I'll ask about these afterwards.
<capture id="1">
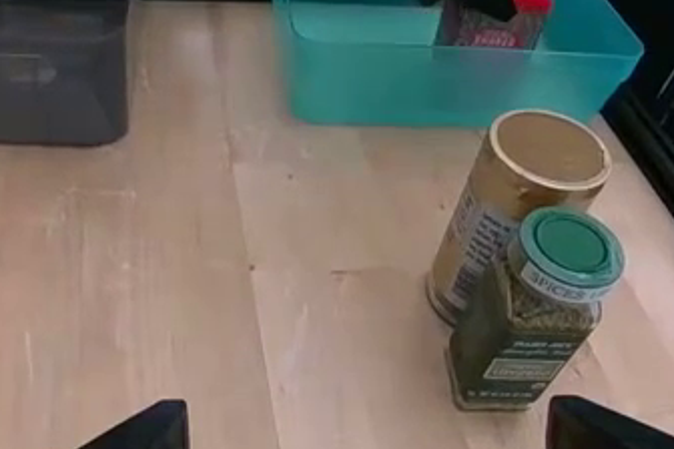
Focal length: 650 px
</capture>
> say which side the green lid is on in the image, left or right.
right
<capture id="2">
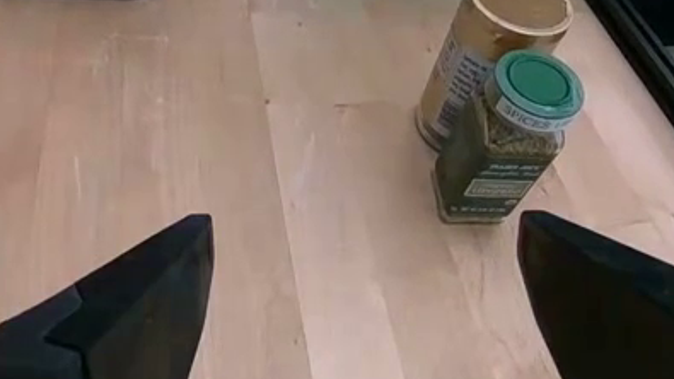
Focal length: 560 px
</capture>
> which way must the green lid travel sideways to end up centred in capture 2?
left
